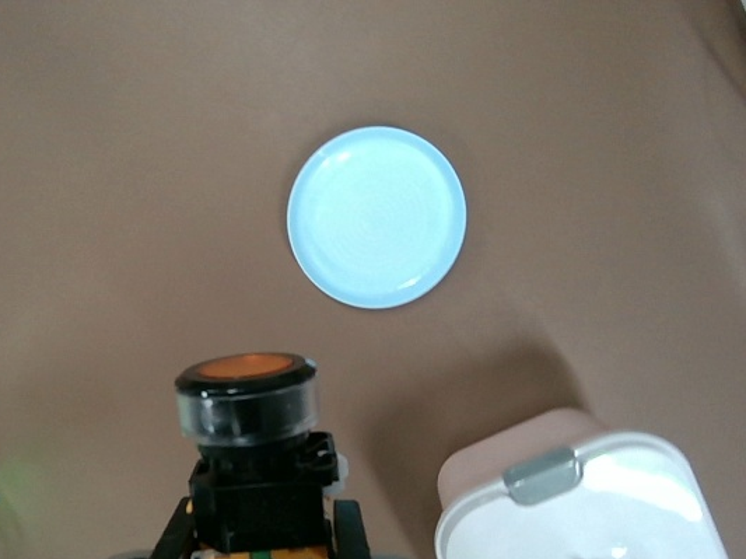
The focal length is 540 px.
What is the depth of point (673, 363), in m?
0.603
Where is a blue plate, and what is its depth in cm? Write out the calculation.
Pixel: (377, 219)
Edge pixels: (377, 126), (377, 308)
Span in the image = 308 − 126 = 182 px
Real span ≈ 18.8 cm
Depth = focal length × real span ÷ span in the image = 540 × 18.8 ÷ 182 = 55.8 cm
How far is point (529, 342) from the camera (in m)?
0.608
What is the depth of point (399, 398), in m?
0.633
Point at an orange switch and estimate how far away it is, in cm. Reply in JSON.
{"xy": [256, 484], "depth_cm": 13.1}
